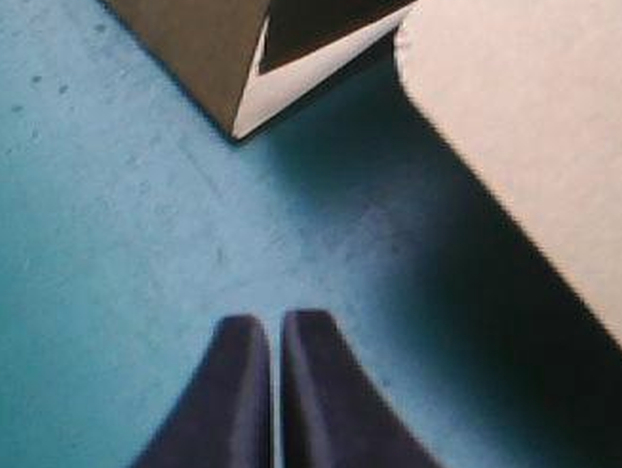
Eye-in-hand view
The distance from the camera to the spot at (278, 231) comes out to 0.293 m.
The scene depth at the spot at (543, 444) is 0.269 m.
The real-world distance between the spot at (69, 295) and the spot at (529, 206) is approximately 0.145 m.
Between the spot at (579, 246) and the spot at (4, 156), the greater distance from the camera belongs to the spot at (4, 156).
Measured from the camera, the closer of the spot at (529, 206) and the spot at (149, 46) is the spot at (529, 206).
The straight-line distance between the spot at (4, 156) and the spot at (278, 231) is 0.093 m.
